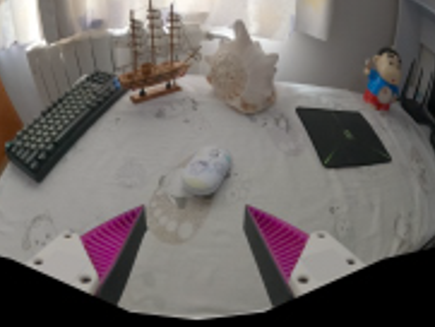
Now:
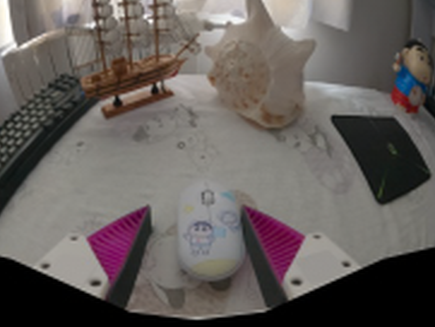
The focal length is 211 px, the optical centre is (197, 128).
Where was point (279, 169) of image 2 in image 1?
[249, 137]
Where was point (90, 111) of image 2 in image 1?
[121, 98]
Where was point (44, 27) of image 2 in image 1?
[73, 30]
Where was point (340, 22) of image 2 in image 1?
[319, 33]
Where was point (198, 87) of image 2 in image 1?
[198, 84]
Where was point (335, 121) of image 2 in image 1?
[299, 111]
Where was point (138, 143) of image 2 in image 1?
[158, 119]
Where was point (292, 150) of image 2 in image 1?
[260, 127]
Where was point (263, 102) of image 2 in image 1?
[242, 95]
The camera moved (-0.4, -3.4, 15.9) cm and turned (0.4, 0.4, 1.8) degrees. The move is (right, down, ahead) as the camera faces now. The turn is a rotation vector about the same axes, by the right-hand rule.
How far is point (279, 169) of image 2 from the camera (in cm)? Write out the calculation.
Match in image 1: (249, 137)
Lens distortion: too large to triangulate
Depth by eye ≈ 24.8 cm
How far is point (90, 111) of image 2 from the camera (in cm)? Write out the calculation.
Match in image 1: (121, 98)
Lens distortion: too large to triangulate
Depth by eye ≈ 34.8 cm
